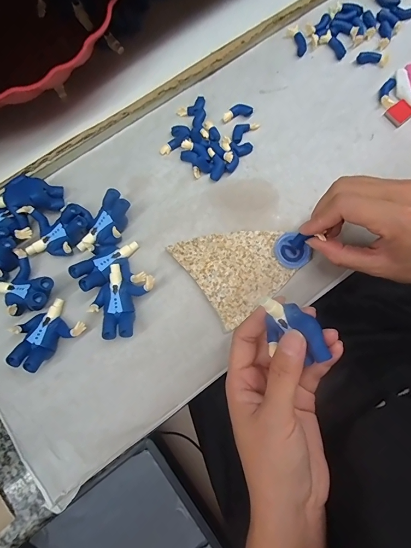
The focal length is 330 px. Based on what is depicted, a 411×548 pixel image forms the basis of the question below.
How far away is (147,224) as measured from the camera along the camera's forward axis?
0.285m

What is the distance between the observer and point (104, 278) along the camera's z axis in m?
0.259

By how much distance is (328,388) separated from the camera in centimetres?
29.4

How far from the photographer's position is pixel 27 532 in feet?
0.756

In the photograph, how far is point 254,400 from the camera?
0.693 feet

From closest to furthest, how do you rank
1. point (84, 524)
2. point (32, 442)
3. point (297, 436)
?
point (297, 436), point (32, 442), point (84, 524)

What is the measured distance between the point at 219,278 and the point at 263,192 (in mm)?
89

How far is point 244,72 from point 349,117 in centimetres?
11.0

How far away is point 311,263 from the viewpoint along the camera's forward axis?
0.275 m

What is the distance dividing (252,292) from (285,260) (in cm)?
3.9

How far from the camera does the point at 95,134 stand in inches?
11.47

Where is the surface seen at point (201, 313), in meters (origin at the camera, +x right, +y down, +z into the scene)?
(-0.003, 0.033, 0.269)

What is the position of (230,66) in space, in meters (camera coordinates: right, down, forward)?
(0.024, -0.204, 0.320)

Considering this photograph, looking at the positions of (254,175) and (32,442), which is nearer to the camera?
(32,442)

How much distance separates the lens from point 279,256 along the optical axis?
27.1 centimetres

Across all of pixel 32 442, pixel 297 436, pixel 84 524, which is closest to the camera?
pixel 297 436

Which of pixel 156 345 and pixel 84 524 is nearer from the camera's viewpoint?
pixel 156 345

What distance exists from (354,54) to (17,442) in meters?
0.453

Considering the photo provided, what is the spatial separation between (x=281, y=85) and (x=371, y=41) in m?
0.105

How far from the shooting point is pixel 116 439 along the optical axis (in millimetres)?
246

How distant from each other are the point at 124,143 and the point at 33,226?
0.110 meters

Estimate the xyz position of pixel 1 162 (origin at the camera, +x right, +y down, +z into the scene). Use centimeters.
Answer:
(-18.1, -9.9, 28.8)
